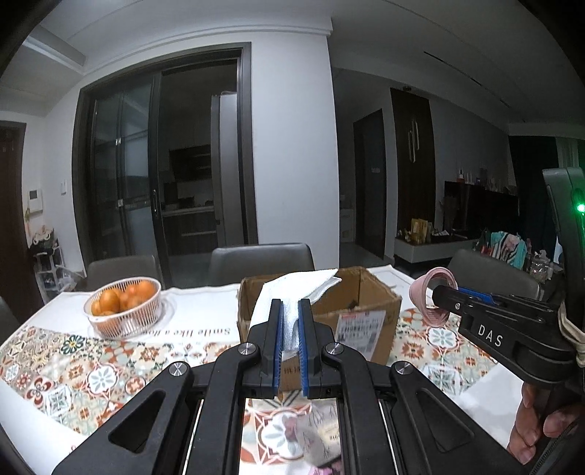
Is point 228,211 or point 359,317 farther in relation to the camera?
point 228,211

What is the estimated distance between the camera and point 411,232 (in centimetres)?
240.7

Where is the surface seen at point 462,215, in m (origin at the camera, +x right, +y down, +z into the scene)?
(2.415, -0.461, 2.449)

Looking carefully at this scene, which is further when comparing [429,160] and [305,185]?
[429,160]

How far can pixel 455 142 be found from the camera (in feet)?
7.803

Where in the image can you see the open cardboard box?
[369, 303]

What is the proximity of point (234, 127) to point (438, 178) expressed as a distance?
264.9cm

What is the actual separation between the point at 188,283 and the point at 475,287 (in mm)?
2579

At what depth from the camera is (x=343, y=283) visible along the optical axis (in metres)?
0.431

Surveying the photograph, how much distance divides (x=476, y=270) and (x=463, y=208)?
9.043 feet

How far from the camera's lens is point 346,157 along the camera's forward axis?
3502mm

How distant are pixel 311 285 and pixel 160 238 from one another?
170.5 centimetres

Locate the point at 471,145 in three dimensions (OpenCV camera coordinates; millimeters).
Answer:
(2879, -1632, 2417)

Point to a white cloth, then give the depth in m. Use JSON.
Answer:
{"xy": [296, 289], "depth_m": 0.137}

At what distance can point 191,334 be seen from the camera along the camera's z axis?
1.539 feet

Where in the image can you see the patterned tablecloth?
(73, 369)

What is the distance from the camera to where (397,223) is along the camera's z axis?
254.5 centimetres

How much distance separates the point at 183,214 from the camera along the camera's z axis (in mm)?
3201

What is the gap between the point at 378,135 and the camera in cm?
268.9

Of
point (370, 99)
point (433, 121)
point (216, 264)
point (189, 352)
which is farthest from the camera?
point (370, 99)
